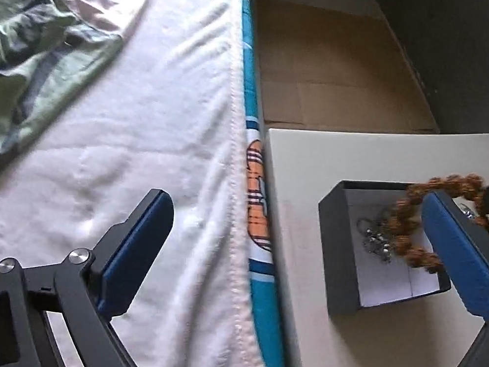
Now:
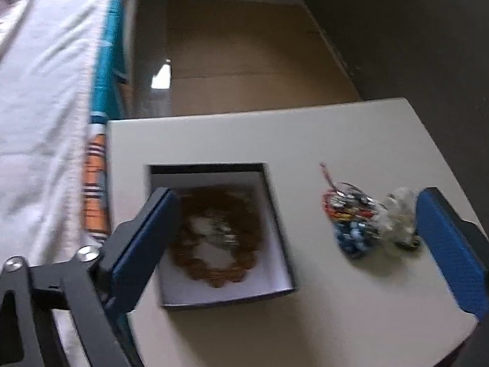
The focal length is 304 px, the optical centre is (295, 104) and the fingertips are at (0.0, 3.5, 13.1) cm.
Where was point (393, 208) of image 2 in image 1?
out of view
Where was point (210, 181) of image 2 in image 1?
[384, 197]
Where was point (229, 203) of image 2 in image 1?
[386, 216]
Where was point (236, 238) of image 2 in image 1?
[390, 248]
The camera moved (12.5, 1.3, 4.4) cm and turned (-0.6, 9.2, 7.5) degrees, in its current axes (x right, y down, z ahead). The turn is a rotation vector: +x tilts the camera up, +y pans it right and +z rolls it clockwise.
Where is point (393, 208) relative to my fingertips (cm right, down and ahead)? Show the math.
Same point in image 1: out of view, so can't triangulate
Depth ≈ 32.5 cm
Right of the camera ≈ 11.4 cm
Down from the camera ≈ 12.1 cm
From the fingertips = (right, down, depth) − fingertips = (11.4, 12.1, 32.5) − (0.0, 3.5, 13.1) = (11.4, 8.6, 19.4) cm
Would the fingertips close on that exact spot? no
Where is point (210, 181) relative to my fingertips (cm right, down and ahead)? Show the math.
Same point in image 1: (384, 197)
Lens distortion: too large to triangulate
Depth ≈ 25.9 cm
Right of the camera ≈ -7.6 cm
Down from the camera ≈ 6.9 cm
From the fingertips = (right, down, depth) − fingertips = (-7.6, 6.9, 25.9) − (0.0, 3.5, 13.1) = (-7.6, 3.4, 12.8) cm
Would the fingertips close on that exact spot? no
